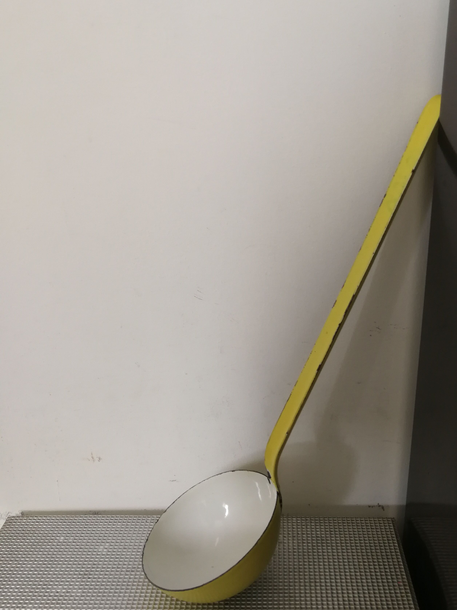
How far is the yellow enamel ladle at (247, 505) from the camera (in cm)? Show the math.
Edges: (438, 115), (142, 571)
Actual size ~ 34.5 cm
Size in the image = sqrt((438 - 142)**2 + (571 - 115)**2) = 544 px
Focal length ~ 560 px
Depth = focal length * actual size / size in the image = 560 * 34.5 / 544 = 35.5 cm
